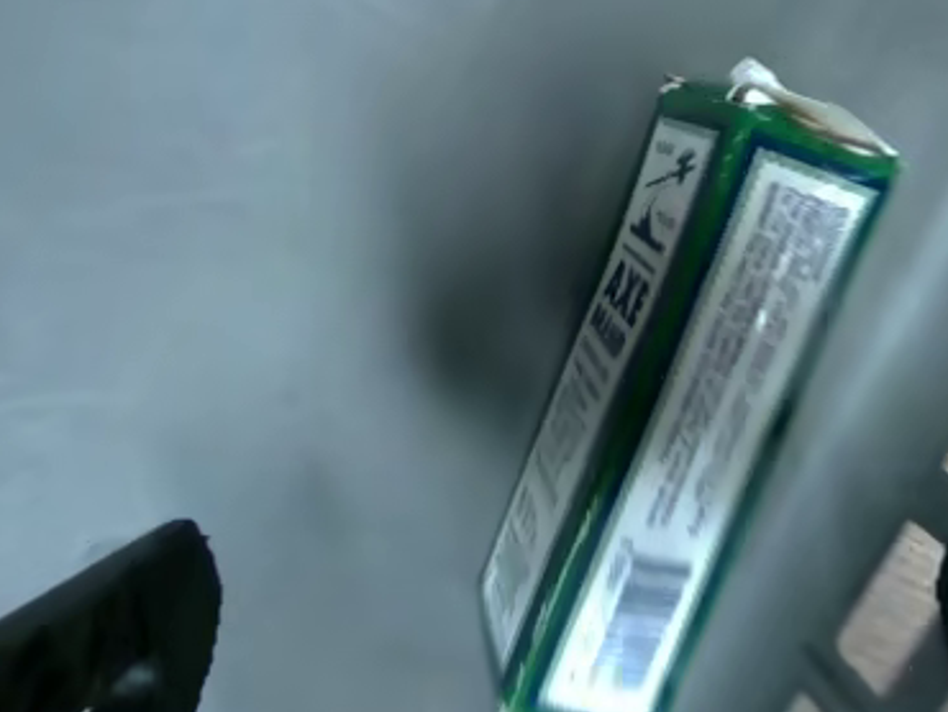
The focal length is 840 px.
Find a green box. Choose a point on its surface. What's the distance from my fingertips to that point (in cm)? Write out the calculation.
Where the fingertips would meet: at (576, 563), depth ≈ 9.5 cm
Green box: at (767, 172), depth ≈ 10.1 cm
Forward = object depth - fingertip depth = 10.1 - 9.5 = 0.6 cm
Right of the fingertips ≈ 2.3 cm
Down from the fingertips ≈ -4.5 cm
Total distance = √(forward² + right² + down²) = √(0.6² + 2.3² + (-4.5)²) = 5.1 cm
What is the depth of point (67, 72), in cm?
11.9
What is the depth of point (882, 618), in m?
0.135
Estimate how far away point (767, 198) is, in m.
0.102
